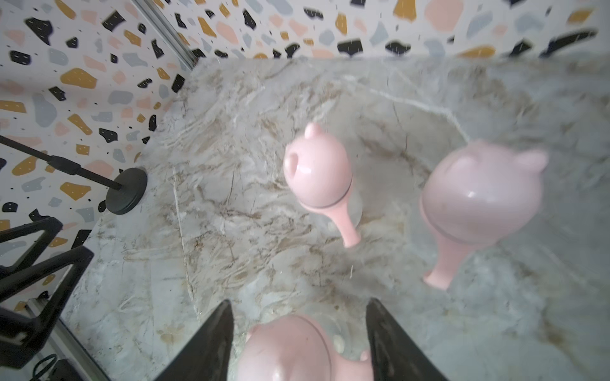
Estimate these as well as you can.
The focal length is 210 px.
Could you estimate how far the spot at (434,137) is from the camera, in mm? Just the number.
346
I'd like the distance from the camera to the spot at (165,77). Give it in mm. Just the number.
660
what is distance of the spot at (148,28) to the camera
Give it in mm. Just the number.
596
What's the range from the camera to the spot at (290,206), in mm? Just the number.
381
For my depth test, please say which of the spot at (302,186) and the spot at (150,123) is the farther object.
spot at (150,123)
